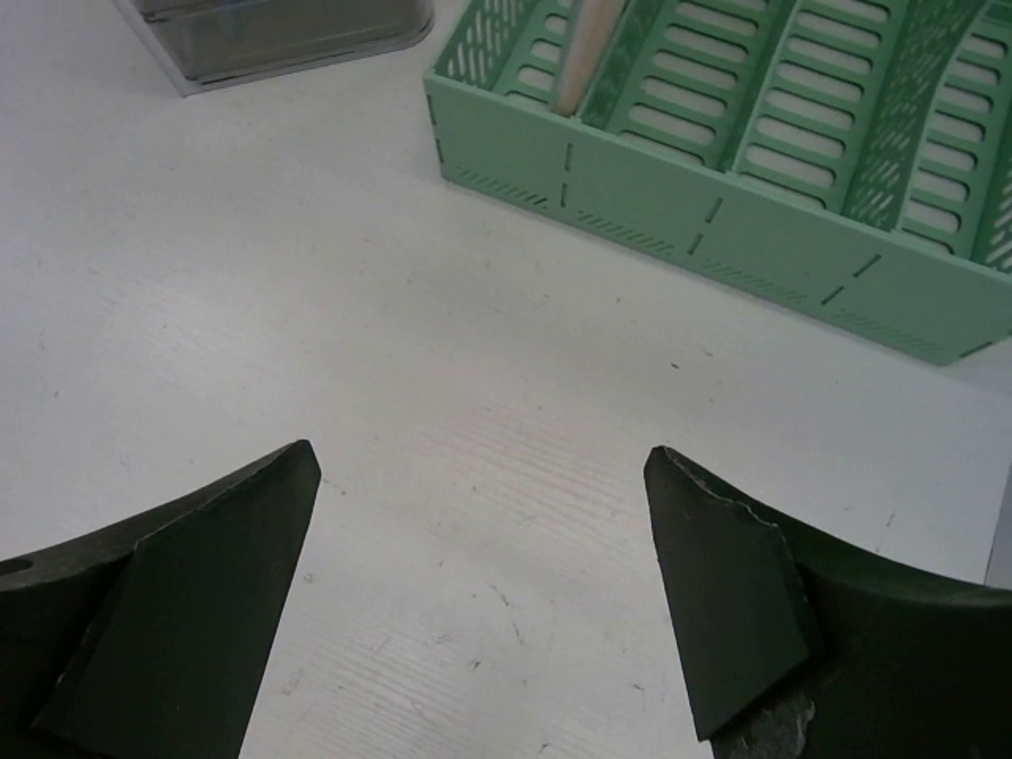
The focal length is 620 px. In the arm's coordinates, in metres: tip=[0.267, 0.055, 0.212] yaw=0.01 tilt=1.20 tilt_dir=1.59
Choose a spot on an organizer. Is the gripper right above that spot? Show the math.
Organizer: at (802, 151)
Spot straight below the gripper: (500, 531)
Gap right in the picture ≈ 0.190 m
Gap up in the picture ≈ 0.236 m
Picture right, in the arm's axes = (cos(yaw), sin(yaw)) = (cos(0.01), sin(0.01)) = (1.000, 0.010)
Picture up, in the arm's axes = (-sin(yaw), cos(yaw)) = (-0.010, 1.000)
Move = gap right × picture right + gap up × picture up = 0.190 × (1.000, 0.010) + 0.236 × (-0.010, 1.000) = (0.188, 0.238) m
New position = tip + move = (0.267, 0.055) + (0.188, 0.238) = (0.455, 0.293) m
Length of the move = √(0.188² + 0.238²) = 0.303 m
Lined up (within 0.02 m)? 0.303 ≥ 0.02, so no
